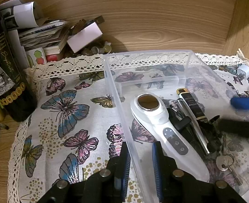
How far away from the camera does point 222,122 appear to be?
4.31 inches

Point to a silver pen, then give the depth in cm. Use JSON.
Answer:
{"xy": [192, 122], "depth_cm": 18.7}

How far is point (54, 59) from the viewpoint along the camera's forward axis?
0.250 meters

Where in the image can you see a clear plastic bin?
(118,99)

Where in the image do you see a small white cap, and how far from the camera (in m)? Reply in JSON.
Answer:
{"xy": [244, 70], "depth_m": 0.285}

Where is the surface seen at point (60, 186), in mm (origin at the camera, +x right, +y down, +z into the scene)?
(-38, 46, 63)

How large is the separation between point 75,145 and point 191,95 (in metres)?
0.208

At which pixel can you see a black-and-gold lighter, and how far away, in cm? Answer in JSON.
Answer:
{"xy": [192, 105], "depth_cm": 21.7}

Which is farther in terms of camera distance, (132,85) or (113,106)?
(132,85)

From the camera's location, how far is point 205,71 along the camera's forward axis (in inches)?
8.02

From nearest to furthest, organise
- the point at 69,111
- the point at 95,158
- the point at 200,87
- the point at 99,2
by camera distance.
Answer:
the point at 95,158, the point at 69,111, the point at 200,87, the point at 99,2

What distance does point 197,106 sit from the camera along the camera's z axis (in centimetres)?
21.7

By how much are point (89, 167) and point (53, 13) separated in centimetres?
34.4

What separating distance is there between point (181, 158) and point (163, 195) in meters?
0.096

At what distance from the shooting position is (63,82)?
0.871ft

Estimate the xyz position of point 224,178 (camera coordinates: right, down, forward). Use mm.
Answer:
(131, 102, 133)

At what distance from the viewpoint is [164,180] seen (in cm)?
7.0

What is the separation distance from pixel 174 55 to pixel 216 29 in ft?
0.968

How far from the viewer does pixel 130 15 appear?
0.317 metres

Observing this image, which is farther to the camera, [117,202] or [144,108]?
[144,108]

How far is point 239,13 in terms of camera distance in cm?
28.5
